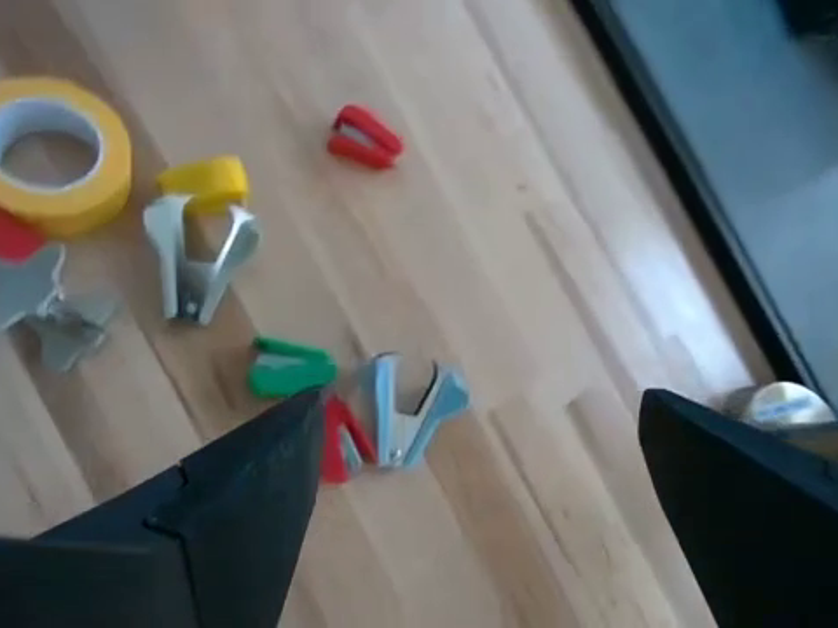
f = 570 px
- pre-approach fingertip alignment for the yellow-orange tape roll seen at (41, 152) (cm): 18.8 to the left, 3.5 up
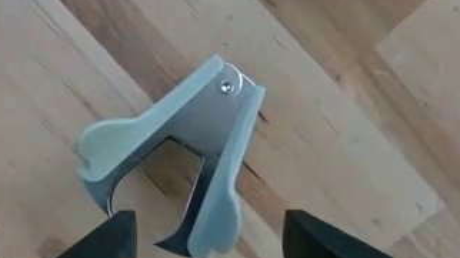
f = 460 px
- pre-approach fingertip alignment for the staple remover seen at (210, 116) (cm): 0.1 to the left, 1.8 up
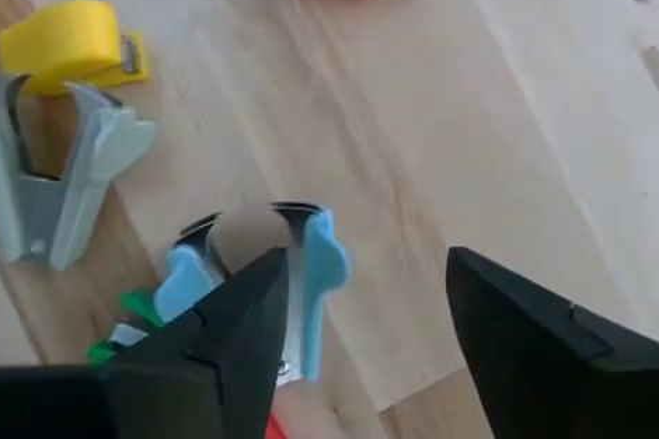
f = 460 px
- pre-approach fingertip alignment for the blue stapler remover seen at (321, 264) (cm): 1.4 to the left, 1.4 down
